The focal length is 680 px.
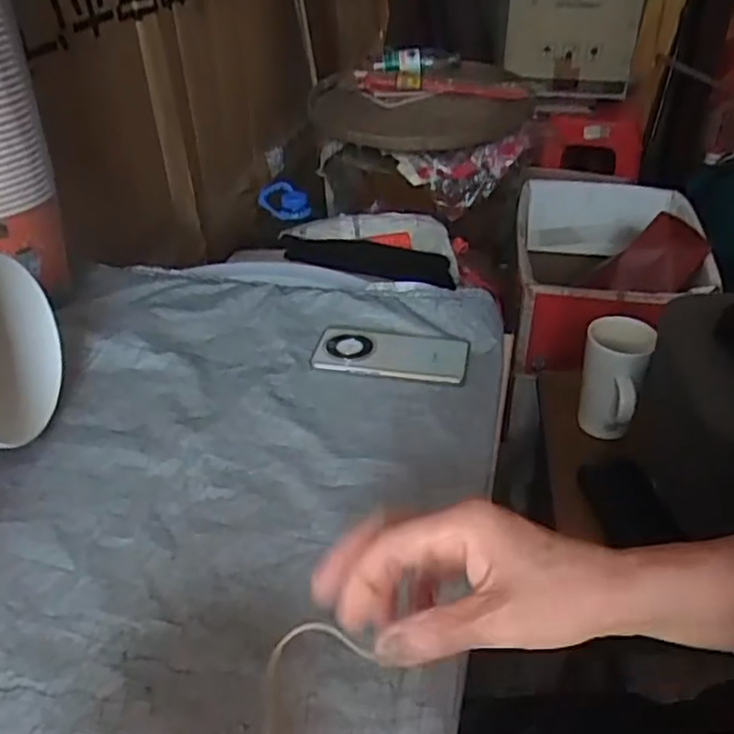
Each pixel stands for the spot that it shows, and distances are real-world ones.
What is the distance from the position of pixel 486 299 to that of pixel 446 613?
0.538 m

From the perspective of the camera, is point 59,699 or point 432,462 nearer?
point 59,699

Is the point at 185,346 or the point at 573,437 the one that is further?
the point at 573,437

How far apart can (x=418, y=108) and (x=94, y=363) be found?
1.033 metres

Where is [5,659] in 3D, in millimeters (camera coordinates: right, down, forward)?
(-235, 191, 460)

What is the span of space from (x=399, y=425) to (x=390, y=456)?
1.82 inches

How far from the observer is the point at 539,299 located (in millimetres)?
1278

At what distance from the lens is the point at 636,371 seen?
2.697ft

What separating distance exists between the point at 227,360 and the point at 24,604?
0.309 metres

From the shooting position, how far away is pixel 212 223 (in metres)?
1.540

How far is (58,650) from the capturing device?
46.6cm

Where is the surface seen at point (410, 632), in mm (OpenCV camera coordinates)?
(21, 127, 329)

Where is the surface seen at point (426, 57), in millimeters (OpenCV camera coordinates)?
(156, -811, 1772)

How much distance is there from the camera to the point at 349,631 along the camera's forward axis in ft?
1.155

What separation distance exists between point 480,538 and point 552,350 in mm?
1059

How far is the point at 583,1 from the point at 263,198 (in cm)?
174.2

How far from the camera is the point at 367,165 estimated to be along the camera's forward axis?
1.439m

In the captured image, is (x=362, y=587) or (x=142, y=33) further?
(x=142, y=33)

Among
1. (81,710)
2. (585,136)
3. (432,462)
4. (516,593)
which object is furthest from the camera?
(585,136)

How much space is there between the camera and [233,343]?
0.757 metres

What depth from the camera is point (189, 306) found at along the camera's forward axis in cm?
80.0

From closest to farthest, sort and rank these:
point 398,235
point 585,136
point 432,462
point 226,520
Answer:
point 226,520 < point 432,462 < point 398,235 < point 585,136

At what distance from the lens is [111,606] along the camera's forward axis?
1.606 ft
